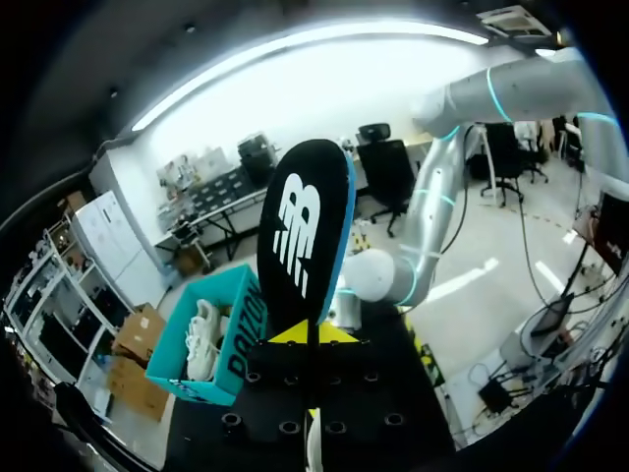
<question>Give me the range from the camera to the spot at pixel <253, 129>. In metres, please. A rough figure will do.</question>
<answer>2.44 m.</answer>
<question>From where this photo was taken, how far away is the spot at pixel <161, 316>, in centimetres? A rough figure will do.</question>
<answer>213 cm.</answer>
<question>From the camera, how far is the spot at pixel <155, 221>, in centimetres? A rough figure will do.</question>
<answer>283 cm.</answer>
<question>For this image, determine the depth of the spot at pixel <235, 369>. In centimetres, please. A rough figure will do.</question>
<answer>37 cm.</answer>
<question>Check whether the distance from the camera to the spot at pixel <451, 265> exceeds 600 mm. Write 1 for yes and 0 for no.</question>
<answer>1</answer>
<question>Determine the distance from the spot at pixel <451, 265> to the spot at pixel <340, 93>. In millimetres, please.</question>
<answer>2467 mm.</answer>
